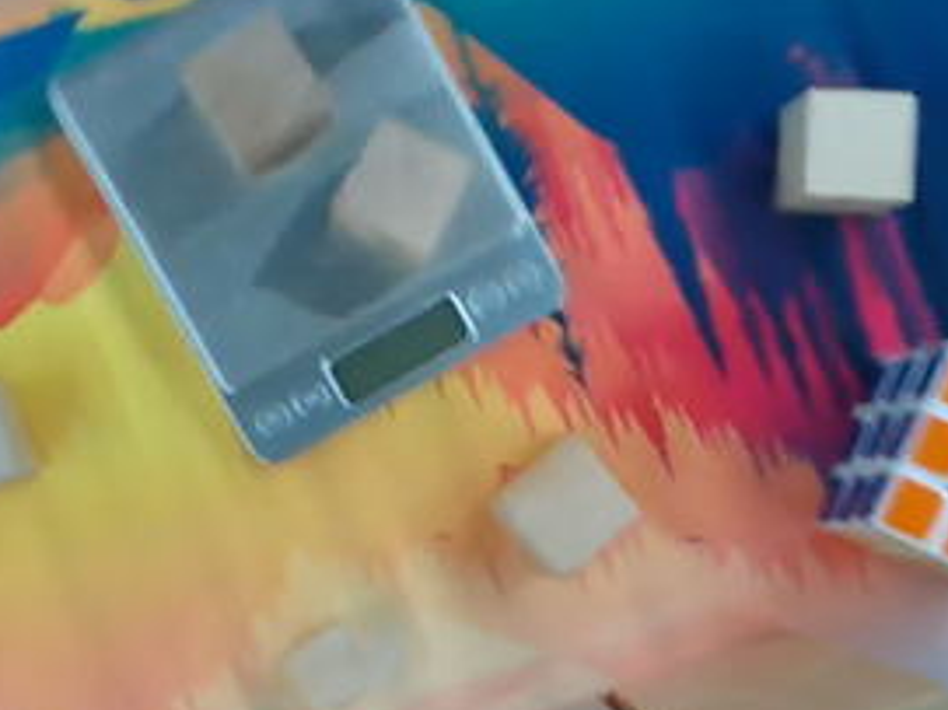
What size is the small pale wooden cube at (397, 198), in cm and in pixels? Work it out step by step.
Actual span: about 3.2 cm
Opposite edges: (372, 247), (428, 142)
Span in pixels = sqrt((428 - 372)^2 + (247 - 142)^2) = 119 px
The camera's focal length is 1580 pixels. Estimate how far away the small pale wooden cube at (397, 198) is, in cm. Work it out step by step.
Distance from the camera = focal length * actual span / span in pixels = 1580 * 3.2 / 119 = 42.5 cm
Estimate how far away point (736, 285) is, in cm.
48.3
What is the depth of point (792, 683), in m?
0.417
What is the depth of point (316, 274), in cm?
45.9
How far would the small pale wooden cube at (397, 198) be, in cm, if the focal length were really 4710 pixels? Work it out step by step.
Distance from the camera = focal length * actual span / span in pixels = 4710 * 3.2 / 119 = 126.7 cm
